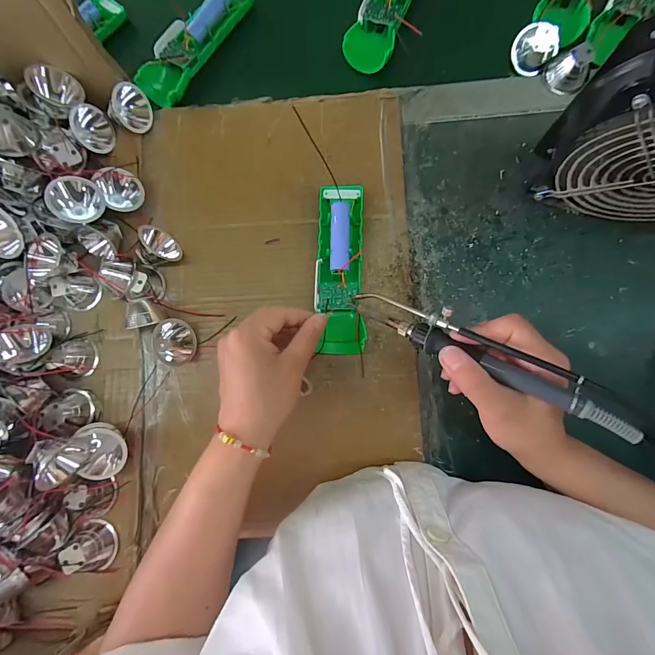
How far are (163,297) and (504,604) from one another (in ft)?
1.153

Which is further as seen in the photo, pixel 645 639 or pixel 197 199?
pixel 197 199

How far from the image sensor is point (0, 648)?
0.916 ft

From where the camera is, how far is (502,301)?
34.5 cm

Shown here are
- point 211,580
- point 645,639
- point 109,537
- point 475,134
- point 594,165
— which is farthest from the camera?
point 475,134

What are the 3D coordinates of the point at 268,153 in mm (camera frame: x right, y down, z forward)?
(-60, -176, 359)

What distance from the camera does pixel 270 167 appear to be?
1.178 ft

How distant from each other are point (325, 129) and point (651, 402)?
15.51 inches

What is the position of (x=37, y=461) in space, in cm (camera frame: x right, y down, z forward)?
(-21.6, 10.0, 26.4)

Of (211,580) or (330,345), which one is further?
(330,345)

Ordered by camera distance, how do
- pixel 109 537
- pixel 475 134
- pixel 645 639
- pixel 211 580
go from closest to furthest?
pixel 645 639 → pixel 211 580 → pixel 109 537 → pixel 475 134

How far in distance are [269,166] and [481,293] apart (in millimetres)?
246

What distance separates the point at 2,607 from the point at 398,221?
0.474 m

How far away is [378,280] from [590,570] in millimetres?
252

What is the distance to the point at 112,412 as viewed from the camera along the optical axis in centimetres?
33.8

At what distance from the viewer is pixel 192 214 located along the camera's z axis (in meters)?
0.362

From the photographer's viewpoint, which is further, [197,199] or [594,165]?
[197,199]

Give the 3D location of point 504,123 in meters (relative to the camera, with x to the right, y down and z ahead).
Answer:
(0.175, -0.202, 0.350)

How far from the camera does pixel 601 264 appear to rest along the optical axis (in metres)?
0.337

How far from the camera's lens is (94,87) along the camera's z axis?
1.093 ft

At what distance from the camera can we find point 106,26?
1.237 ft

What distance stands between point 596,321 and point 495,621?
11.03 inches

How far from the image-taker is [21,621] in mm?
290
